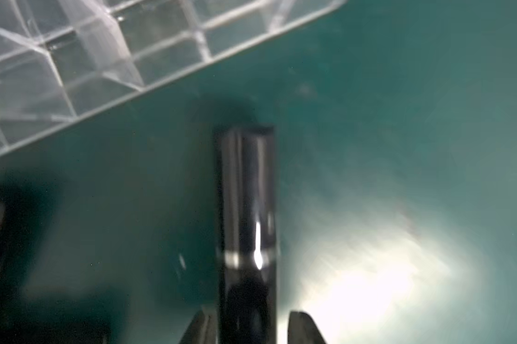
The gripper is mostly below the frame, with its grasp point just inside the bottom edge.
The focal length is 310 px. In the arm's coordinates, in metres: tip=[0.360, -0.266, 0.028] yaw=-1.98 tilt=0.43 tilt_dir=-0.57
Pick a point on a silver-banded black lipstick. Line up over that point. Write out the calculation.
Silver-banded black lipstick: at (244, 144)
Going straight down, the gripper lands at: (253, 330)
Offset right in the picture ≈ -0.002 m
Offset up in the picture ≈ 0.053 m
Picture right, in the arm's axes = (cos(yaw), sin(yaw)) = (cos(-1.98), sin(-1.98)) = (-0.398, -0.917)
Picture up, in the arm's axes = (-sin(yaw), cos(yaw)) = (0.917, -0.398)
Move = offset right × picture right + offset up × picture up = -0.002 × (-0.398, -0.917) + 0.053 × (0.917, -0.398) = (0.049, -0.019) m
Goal = tip + move = (0.360, -0.266) + (0.049, -0.019) = (0.409, -0.285) m
Length of the move = √(0.049² + (-0.019)²) = 0.053 m
Lined up to begin with (within 0.02 m)? 0.053 ≥ 0.02, so no
